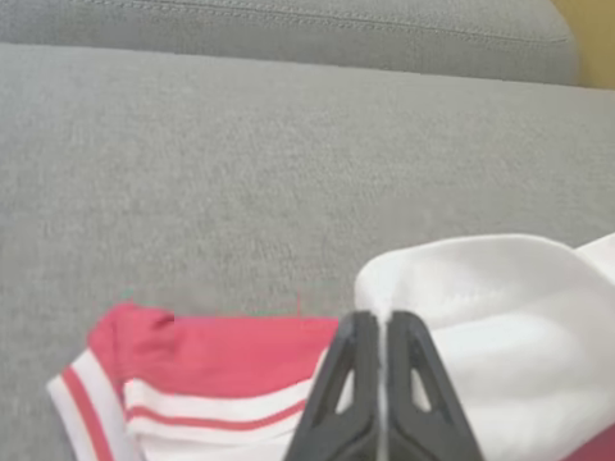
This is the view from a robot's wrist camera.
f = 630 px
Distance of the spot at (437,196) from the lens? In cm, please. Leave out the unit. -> 26.7
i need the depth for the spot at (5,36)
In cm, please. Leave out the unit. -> 47.3
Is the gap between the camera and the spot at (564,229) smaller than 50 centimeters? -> yes
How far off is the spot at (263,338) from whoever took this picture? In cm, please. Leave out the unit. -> 17.5
